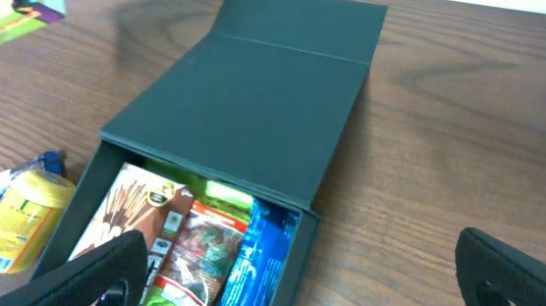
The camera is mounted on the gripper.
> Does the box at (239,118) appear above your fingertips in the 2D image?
yes
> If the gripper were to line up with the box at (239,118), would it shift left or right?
left
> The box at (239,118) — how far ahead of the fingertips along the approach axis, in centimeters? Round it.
20
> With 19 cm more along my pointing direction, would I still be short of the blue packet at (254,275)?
no
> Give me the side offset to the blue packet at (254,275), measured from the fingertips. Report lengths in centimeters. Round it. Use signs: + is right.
-3
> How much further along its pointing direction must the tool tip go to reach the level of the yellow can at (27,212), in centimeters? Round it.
17
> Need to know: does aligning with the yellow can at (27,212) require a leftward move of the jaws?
yes
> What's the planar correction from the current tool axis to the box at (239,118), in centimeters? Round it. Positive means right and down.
-5, 3
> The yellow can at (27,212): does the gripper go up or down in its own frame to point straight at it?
down
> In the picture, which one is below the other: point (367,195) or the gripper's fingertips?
the gripper's fingertips
